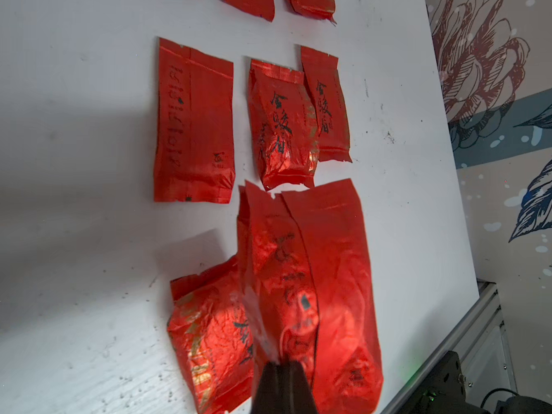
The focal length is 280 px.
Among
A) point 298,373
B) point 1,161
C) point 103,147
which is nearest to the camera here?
point 298,373

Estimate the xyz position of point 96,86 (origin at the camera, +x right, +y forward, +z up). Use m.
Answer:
(-0.110, 0.177, 0.070)

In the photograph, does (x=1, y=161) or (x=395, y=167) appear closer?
(x=1, y=161)

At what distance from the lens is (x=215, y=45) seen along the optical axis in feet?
0.748

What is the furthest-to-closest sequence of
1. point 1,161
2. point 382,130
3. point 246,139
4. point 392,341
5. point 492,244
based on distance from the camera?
1. point 492,244
2. point 382,130
3. point 392,341
4. point 246,139
5. point 1,161

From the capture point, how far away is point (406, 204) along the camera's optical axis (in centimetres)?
37.0

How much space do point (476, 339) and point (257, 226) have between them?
0.531 m

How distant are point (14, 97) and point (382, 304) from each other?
349mm

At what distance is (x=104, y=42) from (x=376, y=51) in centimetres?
31.6

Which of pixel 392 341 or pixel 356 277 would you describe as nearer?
pixel 356 277

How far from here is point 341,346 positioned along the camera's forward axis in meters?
0.094

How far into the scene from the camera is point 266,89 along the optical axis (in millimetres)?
227

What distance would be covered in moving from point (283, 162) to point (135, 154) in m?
0.106

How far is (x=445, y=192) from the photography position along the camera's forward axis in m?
0.442

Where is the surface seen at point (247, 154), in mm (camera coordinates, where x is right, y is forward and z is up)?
(-23, 234, 40)

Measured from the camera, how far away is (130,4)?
194mm

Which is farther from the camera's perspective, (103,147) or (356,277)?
(103,147)

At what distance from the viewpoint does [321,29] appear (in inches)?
12.04

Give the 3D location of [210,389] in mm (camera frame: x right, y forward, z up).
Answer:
(-41, 172, -107)

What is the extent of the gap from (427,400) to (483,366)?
0.683 feet

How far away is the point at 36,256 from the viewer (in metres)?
0.151

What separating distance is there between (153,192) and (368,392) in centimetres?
16.2

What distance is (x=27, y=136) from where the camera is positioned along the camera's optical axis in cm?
15.5
